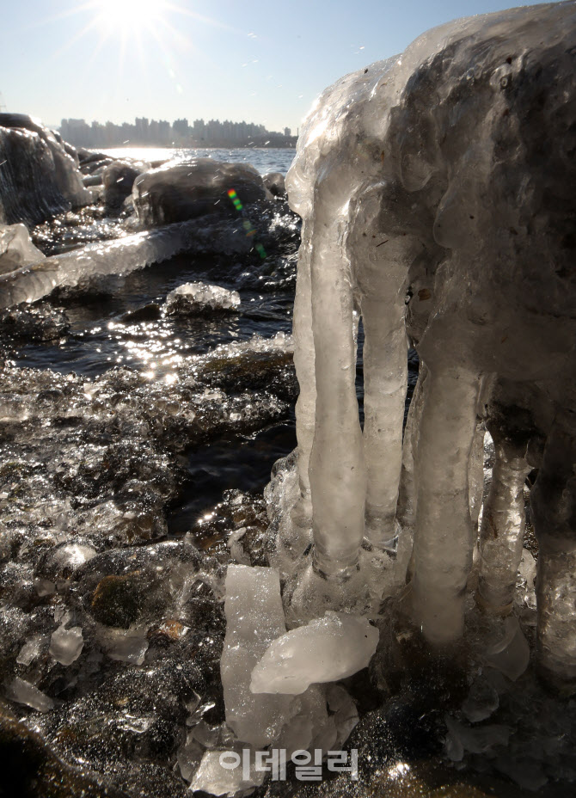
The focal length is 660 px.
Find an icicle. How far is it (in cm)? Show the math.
Pixel: (335, 412)
Endpoints: (325, 208), (338, 572)
Size in pixels = √((338 - 325)² + (572 - 208)²) = 364 px
True size ≈ 31.9 cm
Depth = focal length × true size / size in pixels = 660 × 31.9 / 364 = 57.8 cm
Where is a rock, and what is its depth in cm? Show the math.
Pixel: (194, 191)
Endpoints: (134, 199), (261, 181)
Size in pixels = √((261 - 134)² + (199 - 181)²) = 128 px
True size ≈ 58.6 cm
Depth = focal length × true size / size in pixels = 660 × 58.6 / 128 = 302.2 cm
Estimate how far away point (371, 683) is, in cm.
59.4
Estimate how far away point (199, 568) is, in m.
0.779
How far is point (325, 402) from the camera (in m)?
0.579
